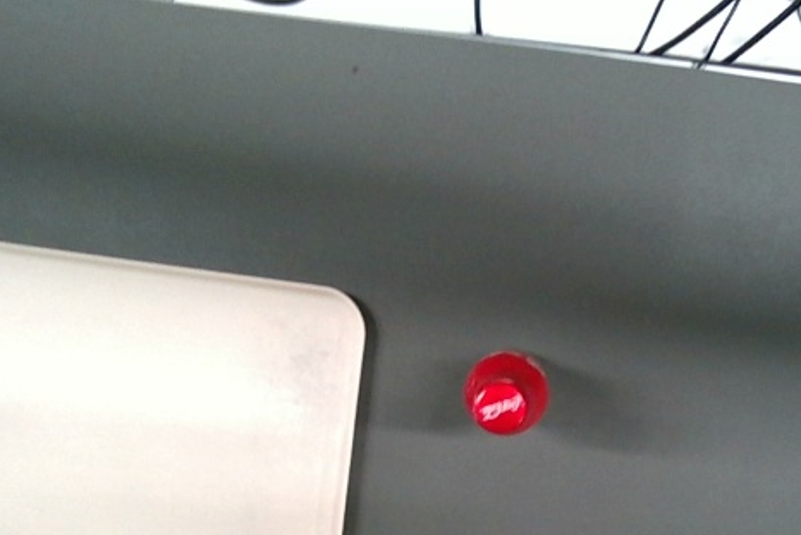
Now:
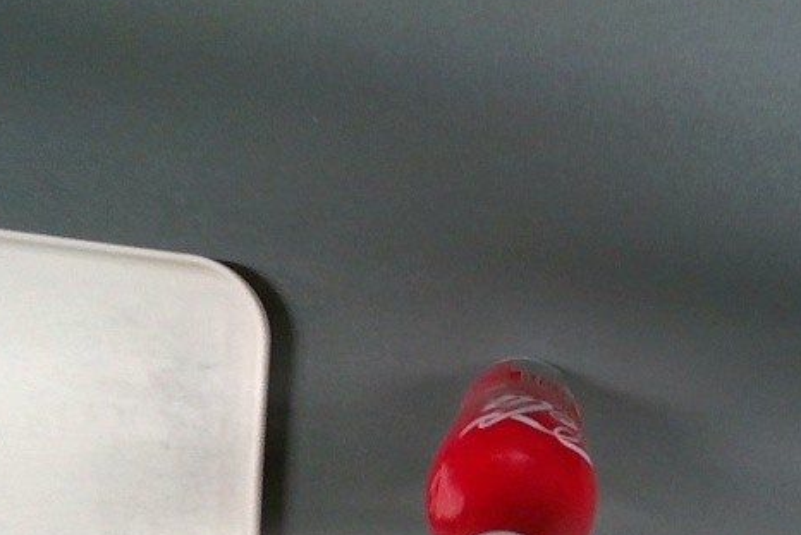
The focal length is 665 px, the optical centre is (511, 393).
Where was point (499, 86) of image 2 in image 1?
[500, 196]
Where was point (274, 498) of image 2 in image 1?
[360, 435]
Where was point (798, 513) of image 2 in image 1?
[682, 445]
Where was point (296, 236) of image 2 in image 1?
[383, 277]
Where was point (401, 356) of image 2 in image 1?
[441, 347]
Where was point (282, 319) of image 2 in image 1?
[372, 324]
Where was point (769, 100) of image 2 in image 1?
[650, 204]
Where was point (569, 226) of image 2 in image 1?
[540, 272]
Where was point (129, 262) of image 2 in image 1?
[285, 291]
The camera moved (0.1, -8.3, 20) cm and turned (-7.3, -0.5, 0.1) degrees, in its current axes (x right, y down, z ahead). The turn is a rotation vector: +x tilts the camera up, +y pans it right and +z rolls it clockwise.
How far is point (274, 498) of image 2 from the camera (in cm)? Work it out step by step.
Match in image 1: (360, 435)
Lens distortion: small
Without the rotation = (360, 435) rotated by (7.3, 0.5, -0.1) degrees = (366, 350)
Shift in y = 350 - 498 = -148 px
Pixels from centre = 350 - 393 = -43 px
Depth = (focal length × move down - pixels from centre × move ahead) / shift = (665 × (-8.3) - (-43) × 20) / (-148) = (-5519.5 - (-860)) / (-148) = -4659.5 / (-148) = 31.5 cm
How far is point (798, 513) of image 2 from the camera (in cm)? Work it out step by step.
Match in image 1: (682, 445)
Lens distortion: small
Without the rotation = (682, 445) rotated by (7.3, 0.5, -0.1) degrees = (688, 360)
Shift in y = 360 - 513 = -153 px
Pixels from centre = 360 - 393 = -33 px
Depth = (focal length × move down - pixels from centre × move ahead) / shift = (665 × (-8.3) - (-33) × 20) / (-153) = (-5519.5 - (-660)) / (-153) = -4859.5 / (-153) = 31.8 cm
